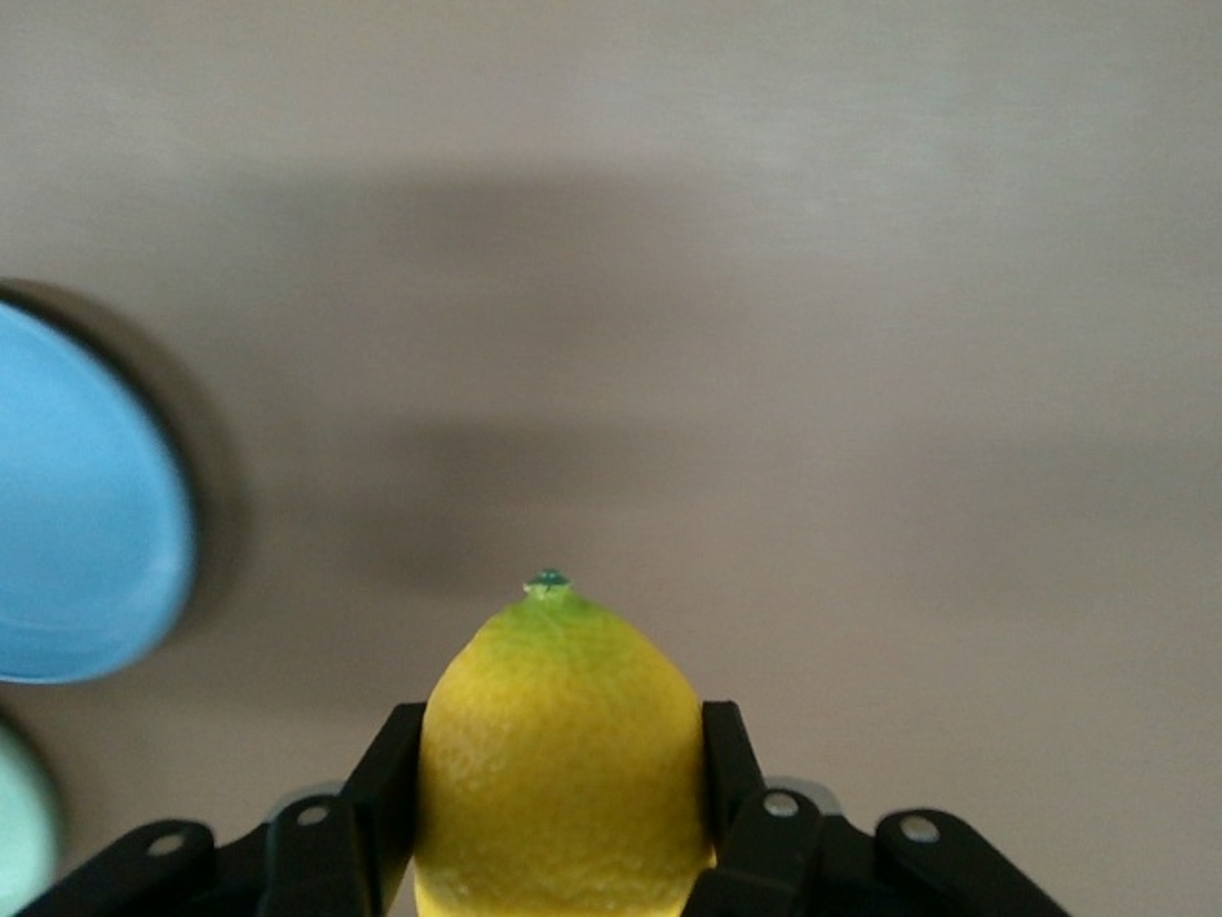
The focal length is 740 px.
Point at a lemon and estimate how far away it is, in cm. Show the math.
Position in the image: (562, 740)
Endpoints: (422, 744), (701, 744)
Apparent span = 701 - 422 = 279 px
Real span ≈ 5.1 cm
Distance from the camera = focal length * real span / apparent span = 740 * 5.1 / 279 = 13.5 cm
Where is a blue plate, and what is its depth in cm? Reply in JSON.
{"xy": [96, 491], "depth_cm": 34.3}
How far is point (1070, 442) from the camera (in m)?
0.306
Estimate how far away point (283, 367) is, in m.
0.324
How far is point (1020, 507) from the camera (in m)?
0.317
